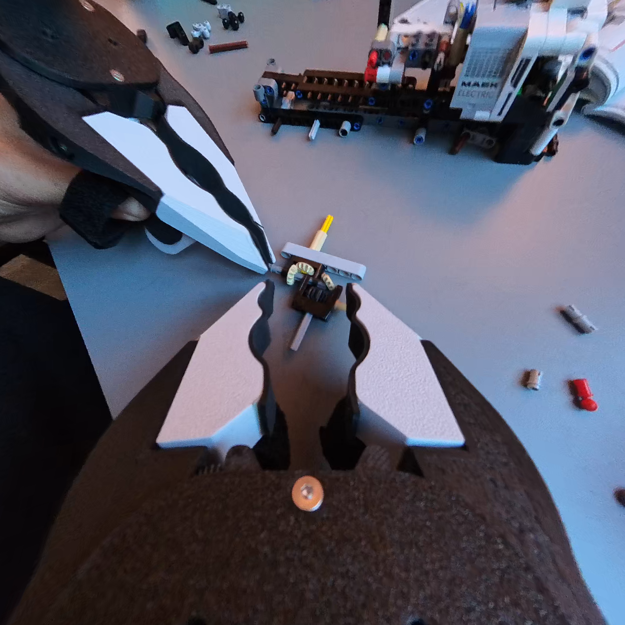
How far away from the viewer does the point at (514, 97) sit? Report lengths in centimeters. Roughly is fine. Don't use digits.
Answer: Fifteen centimetres
What depth does the camera see the point at (311, 322) at? Report lengths in centimeters. Roughly is fine. Don't use digits.
Answer: Sixteen centimetres
Tell me the distance between the camera and the point at (512, 380). Report lengths in centimeters. Roughly is fine. Don't use digits.
Answer: Fourteen centimetres
